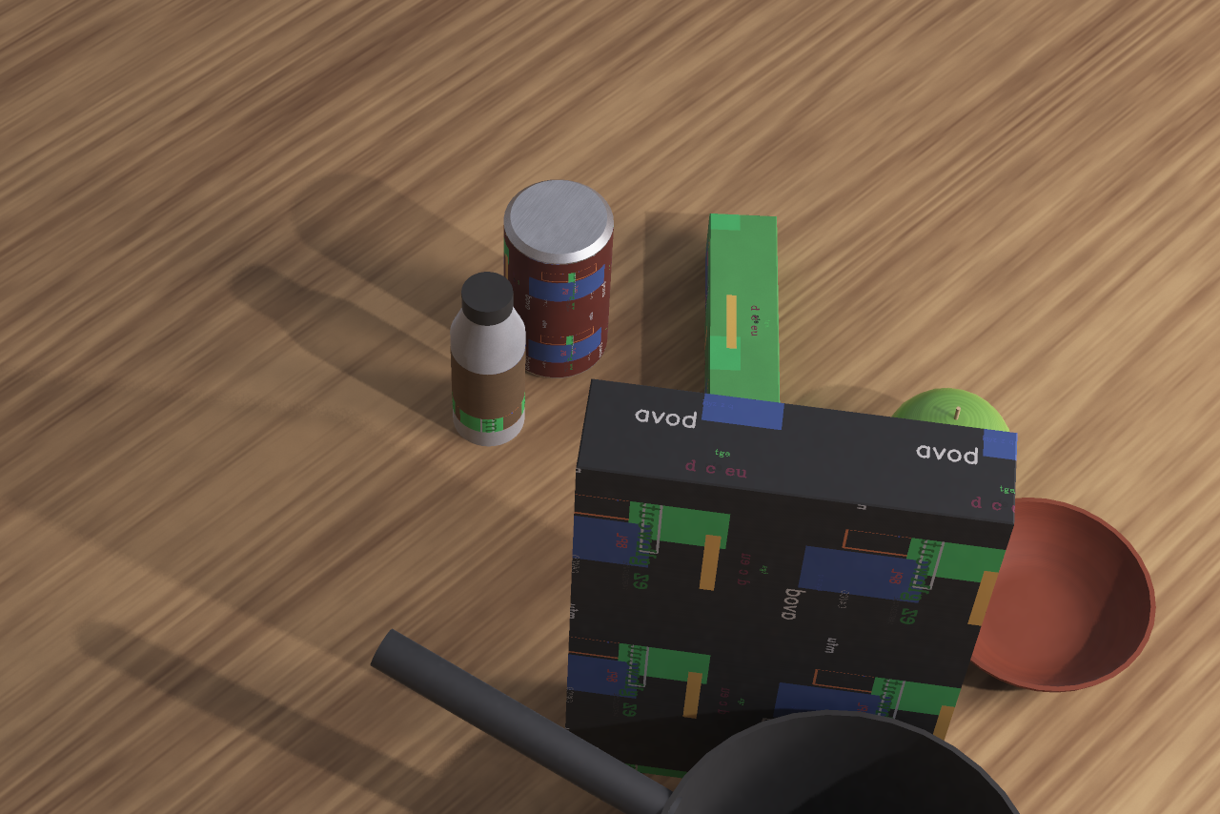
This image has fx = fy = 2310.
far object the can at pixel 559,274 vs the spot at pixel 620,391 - the can at pixel 559,274
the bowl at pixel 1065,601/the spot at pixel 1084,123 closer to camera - the bowl at pixel 1065,601
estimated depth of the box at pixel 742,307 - 1.5 m
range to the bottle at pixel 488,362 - 1.4 m
